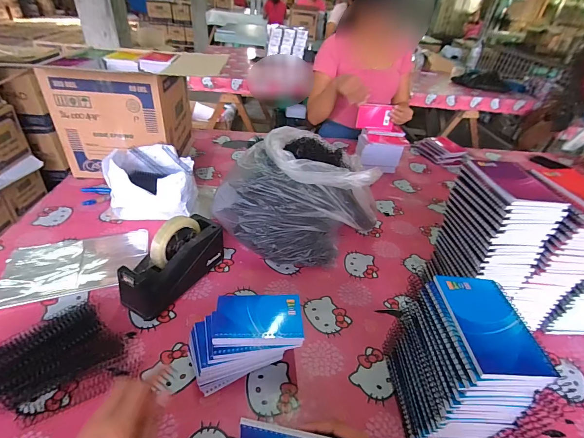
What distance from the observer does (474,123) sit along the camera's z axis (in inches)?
94.08

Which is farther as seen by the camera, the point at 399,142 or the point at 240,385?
the point at 399,142

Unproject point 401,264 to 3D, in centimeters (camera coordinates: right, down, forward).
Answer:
(25.4, 10.6, 73.3)

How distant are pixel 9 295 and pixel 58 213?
0.259 metres

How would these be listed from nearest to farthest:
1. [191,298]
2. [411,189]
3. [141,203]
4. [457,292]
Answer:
[457,292] < [191,298] < [141,203] < [411,189]

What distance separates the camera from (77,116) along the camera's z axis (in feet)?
2.710

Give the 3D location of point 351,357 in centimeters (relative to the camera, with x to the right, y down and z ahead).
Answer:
(10.0, 23.6, 53.6)

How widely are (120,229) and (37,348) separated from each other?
1.102 feet

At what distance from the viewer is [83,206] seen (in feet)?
2.661

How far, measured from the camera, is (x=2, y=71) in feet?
6.092

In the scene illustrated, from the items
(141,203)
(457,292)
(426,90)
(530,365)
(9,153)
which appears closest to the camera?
(530,365)

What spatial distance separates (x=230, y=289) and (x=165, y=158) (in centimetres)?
43.0

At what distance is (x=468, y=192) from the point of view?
1.693 ft

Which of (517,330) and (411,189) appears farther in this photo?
(411,189)

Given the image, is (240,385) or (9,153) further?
(9,153)

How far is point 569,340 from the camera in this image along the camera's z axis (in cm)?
61.3

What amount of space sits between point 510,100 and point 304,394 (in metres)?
2.683

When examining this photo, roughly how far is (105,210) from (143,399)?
61.7cm

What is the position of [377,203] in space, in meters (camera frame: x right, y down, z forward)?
(0.258, -0.046, 0.951)

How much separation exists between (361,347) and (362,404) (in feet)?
0.308

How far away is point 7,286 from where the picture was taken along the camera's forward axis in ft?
1.975

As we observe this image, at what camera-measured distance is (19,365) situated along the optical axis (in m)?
0.448

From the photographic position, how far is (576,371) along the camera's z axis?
55.5cm
